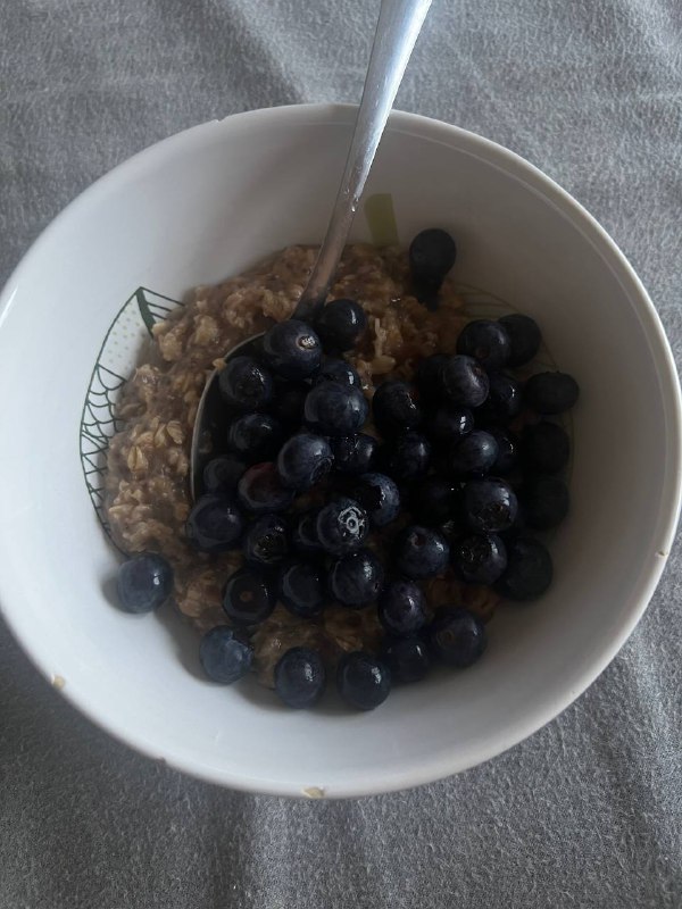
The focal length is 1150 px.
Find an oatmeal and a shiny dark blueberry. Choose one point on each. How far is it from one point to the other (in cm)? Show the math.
Oatmeal: at (174, 415), depth ≈ 28.8 cm
Shiny dark blueberry: at (431, 259), depth ≈ 29.2 cm
Gap in the image plane ≈ 7.6 cm
Depth gap = 29.2 − 28.8 = 0.4 cm
Straight-line distance = √(gap in the image plane² + depth gap²) = √(7.6² + 0.4²) = 7.6 cm
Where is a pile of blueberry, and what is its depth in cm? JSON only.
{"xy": [365, 483], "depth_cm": 27.1}
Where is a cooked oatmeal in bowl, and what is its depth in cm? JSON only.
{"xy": [375, 367], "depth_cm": 28.7}
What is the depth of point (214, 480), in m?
0.282
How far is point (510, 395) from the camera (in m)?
0.282
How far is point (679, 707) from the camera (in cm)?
29.4
